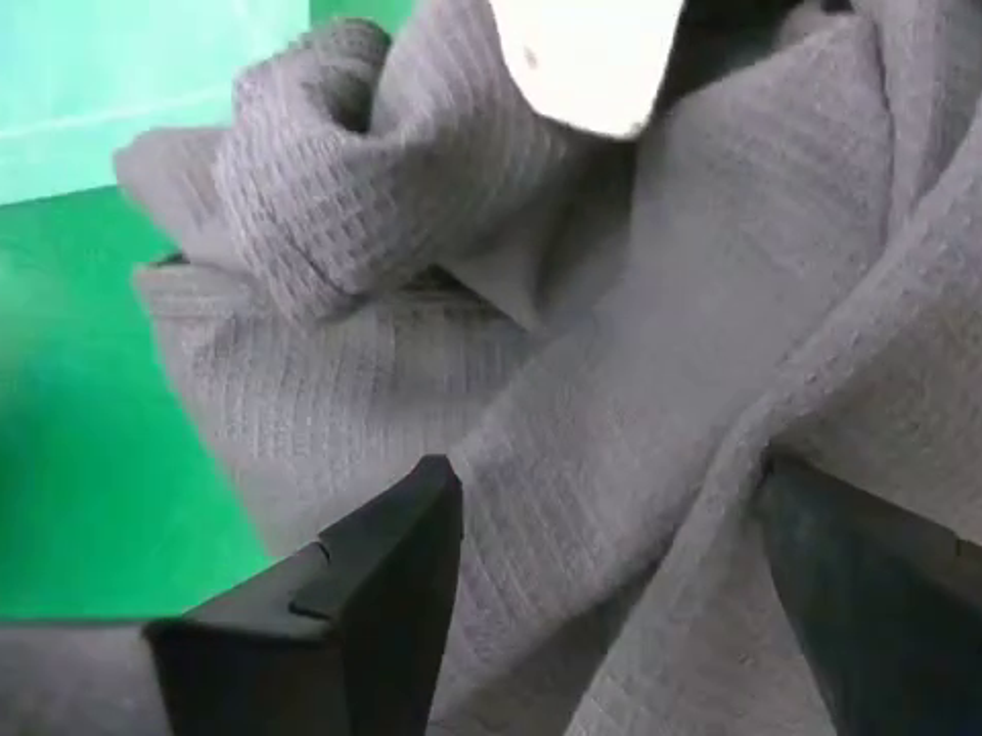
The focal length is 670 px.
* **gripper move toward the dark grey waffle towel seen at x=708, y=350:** Right by 0.018 m, then up by 0.019 m, then forward by 0.016 m
